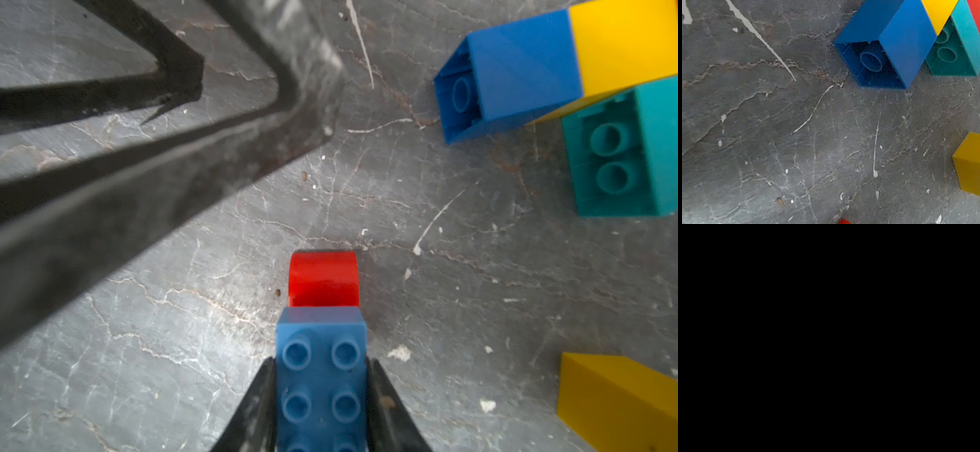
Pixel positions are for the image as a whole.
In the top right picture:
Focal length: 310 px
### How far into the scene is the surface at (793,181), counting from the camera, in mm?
157 mm

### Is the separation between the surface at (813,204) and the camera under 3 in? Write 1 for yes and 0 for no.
0

